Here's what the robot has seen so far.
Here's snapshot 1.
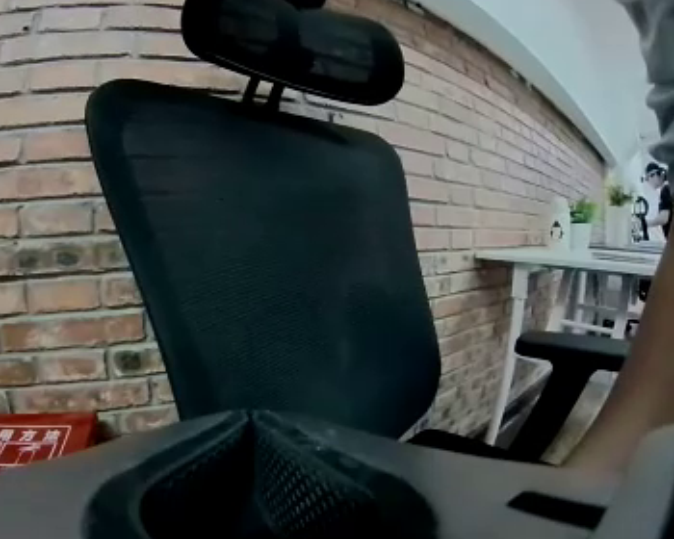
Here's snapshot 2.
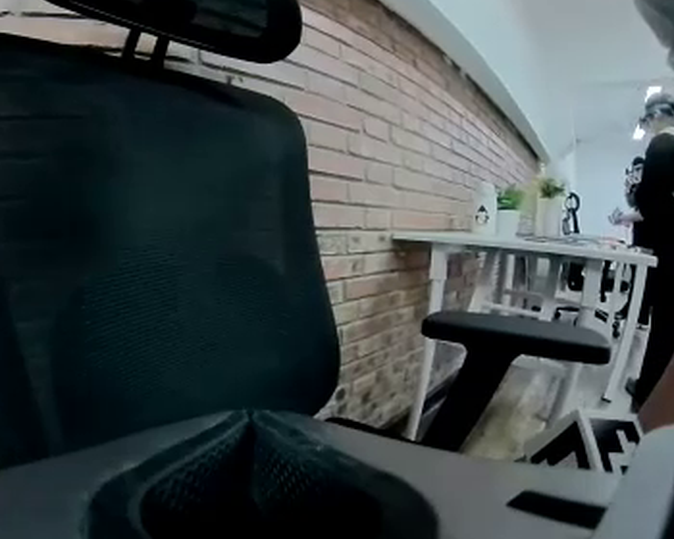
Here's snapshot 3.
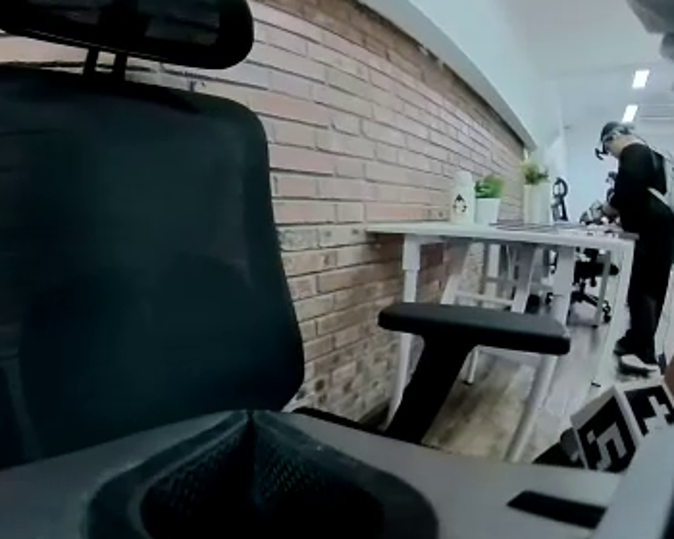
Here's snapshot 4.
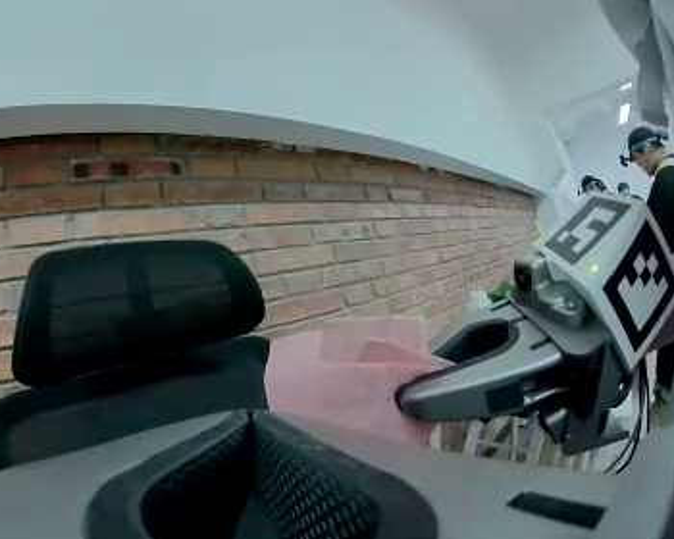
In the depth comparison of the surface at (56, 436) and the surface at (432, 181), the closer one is the surface at (56, 436).
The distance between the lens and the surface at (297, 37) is 720 mm.
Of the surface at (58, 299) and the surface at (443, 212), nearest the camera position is the surface at (58, 299).
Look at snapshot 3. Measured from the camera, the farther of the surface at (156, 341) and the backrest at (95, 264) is the surface at (156, 341).
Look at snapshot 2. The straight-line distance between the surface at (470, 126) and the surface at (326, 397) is 1452 mm.
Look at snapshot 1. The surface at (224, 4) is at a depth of 250 mm.
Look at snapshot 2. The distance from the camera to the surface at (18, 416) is 119 mm.
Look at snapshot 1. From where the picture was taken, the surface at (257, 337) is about 296 mm away.
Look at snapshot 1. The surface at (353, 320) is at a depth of 399 mm.
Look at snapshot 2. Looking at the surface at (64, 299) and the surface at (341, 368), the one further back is the surface at (341, 368).
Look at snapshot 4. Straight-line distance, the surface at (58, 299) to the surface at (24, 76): 467 mm.
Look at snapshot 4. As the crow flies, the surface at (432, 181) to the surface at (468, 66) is 851 mm.
